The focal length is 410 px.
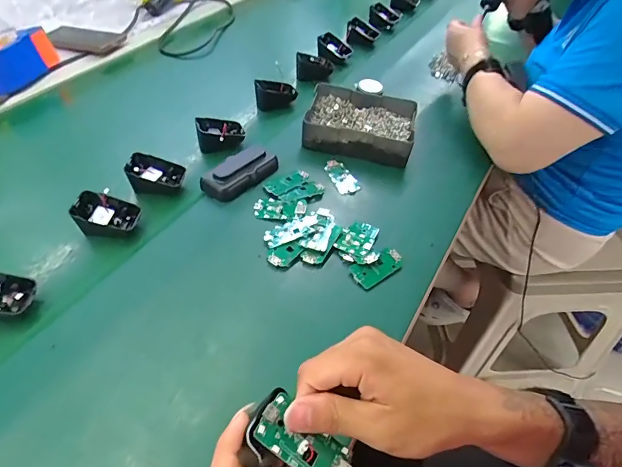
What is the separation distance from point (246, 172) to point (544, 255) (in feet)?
1.795

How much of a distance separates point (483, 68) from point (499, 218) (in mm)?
264

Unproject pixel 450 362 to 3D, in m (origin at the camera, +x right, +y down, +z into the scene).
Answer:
(0.344, 0.319, 1.022)

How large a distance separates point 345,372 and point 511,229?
1.988 ft

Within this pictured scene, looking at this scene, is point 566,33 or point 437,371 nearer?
point 437,371

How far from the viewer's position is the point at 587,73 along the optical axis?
1.649 feet

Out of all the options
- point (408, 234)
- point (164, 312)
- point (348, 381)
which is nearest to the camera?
point (348, 381)

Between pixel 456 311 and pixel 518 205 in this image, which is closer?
pixel 518 205

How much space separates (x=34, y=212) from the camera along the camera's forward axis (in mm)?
763

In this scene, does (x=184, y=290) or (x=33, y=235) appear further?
(x=33, y=235)

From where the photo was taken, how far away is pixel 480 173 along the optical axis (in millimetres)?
607

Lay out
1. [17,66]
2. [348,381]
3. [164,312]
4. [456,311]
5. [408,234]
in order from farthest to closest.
1. [456,311]
2. [17,66]
3. [408,234]
4. [164,312]
5. [348,381]

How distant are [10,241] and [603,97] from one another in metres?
0.929

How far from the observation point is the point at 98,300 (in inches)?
16.67

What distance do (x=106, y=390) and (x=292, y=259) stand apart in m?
0.219

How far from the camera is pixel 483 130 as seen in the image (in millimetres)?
593

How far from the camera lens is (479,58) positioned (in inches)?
25.57

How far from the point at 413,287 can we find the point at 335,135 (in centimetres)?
25.5

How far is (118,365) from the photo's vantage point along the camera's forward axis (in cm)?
37.8

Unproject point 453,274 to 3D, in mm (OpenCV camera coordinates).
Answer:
(337, 96, 972)

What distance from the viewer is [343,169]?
0.588m

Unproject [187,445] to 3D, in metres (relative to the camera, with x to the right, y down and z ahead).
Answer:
(-0.102, 0.174, 0.340)

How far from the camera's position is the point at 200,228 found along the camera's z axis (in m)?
0.492
